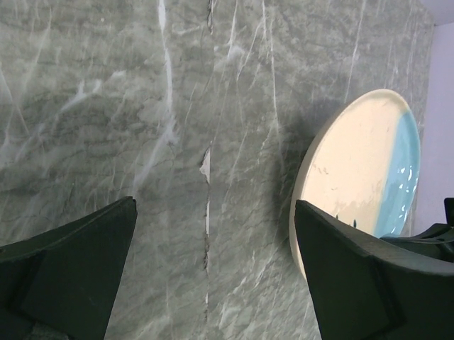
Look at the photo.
**Question:** Estimate the left/right move needed to align the gripper with the plate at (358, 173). (Unit: centimeters)
**Answer:** 14.6 cm to the right.

**Question:** Is the plate beyond where the jaws end up after a 7 cm advance along their pointing direction?
**Answer:** Yes.

